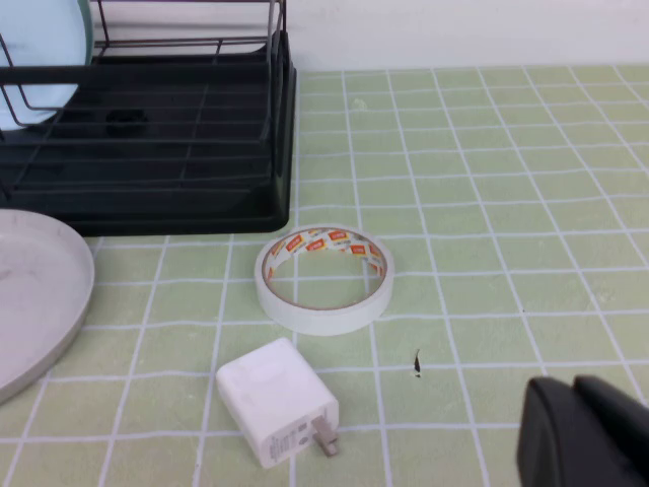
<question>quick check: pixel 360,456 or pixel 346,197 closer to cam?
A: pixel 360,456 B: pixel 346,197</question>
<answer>A</answer>
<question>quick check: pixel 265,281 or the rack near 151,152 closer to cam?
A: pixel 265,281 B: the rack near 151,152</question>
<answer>A</answer>
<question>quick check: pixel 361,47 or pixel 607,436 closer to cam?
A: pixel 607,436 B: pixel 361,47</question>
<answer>A</answer>
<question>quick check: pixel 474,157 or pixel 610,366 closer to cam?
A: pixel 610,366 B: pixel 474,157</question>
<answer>A</answer>
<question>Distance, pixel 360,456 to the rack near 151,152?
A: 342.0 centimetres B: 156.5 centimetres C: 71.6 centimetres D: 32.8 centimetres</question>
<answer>D</answer>
